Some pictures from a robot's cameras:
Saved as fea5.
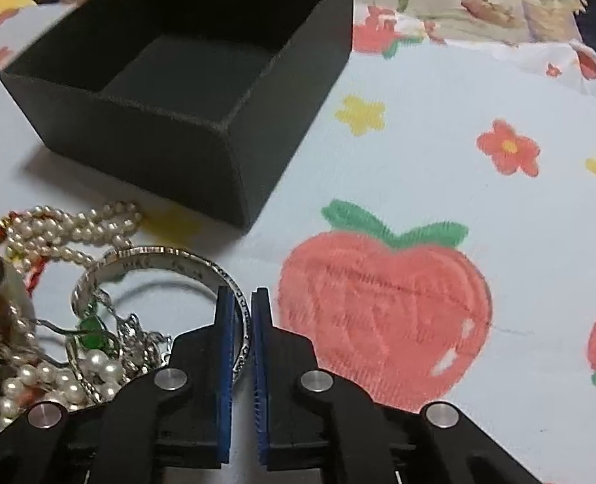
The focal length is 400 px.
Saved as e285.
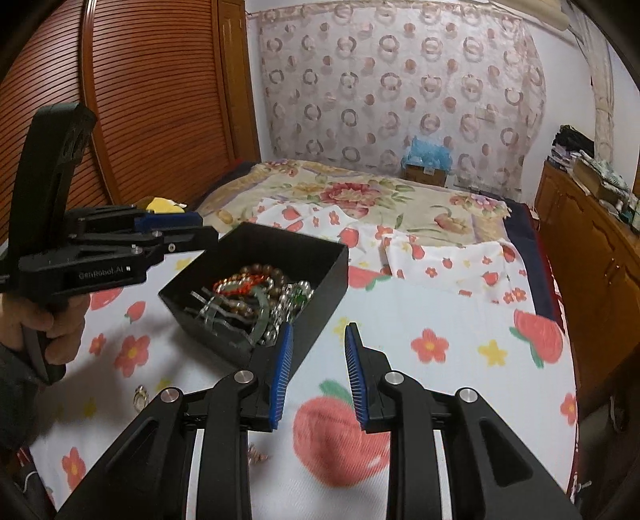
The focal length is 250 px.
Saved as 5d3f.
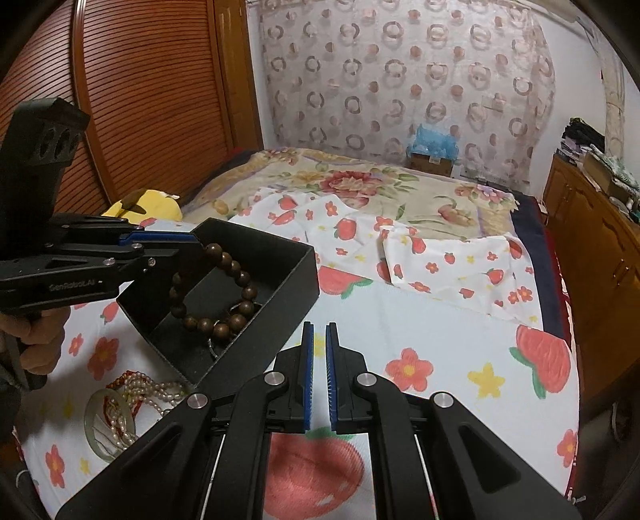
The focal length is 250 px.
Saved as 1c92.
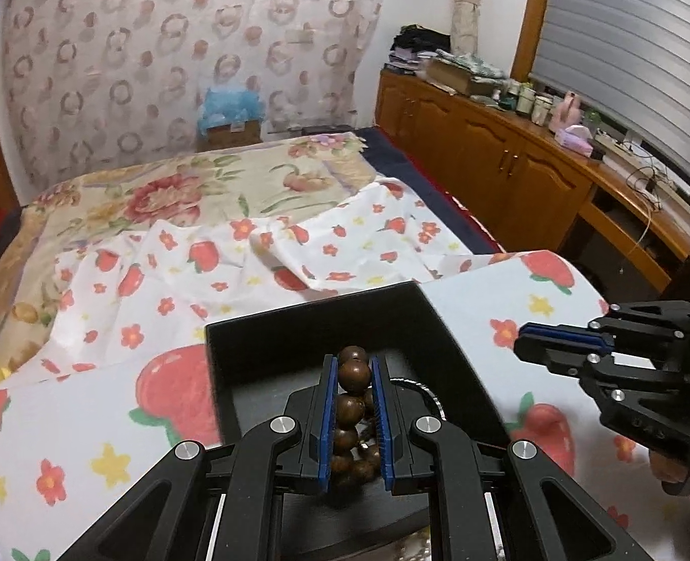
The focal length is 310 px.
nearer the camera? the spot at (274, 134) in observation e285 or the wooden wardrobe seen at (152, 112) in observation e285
the wooden wardrobe seen at (152, 112) in observation e285
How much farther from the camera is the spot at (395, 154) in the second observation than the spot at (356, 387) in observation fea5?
66.1 in
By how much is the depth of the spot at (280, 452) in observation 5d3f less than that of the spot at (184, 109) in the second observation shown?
26.8 in
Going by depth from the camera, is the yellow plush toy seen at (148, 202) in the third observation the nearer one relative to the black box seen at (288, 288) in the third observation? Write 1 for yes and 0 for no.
0
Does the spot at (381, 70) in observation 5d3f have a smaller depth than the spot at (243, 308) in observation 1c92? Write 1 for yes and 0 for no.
0
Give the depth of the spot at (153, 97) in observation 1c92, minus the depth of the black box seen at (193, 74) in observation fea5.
42.5 in
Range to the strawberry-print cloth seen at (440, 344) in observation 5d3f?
6.8 in
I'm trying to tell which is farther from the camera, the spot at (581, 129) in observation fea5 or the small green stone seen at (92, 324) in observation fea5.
the spot at (581, 129) in observation fea5
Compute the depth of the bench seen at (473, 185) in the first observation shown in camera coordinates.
6.5 in
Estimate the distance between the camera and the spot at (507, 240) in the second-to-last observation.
23.9 in
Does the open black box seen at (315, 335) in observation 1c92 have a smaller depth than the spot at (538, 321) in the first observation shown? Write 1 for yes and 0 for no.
0
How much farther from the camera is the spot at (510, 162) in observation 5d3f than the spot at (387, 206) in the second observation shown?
11.1 in
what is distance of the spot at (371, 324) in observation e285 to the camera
8.7 in
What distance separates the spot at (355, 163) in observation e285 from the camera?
76.5 in
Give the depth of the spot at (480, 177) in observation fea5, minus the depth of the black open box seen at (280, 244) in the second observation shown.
-3.4 in
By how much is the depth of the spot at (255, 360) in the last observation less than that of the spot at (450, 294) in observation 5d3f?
12.1 in
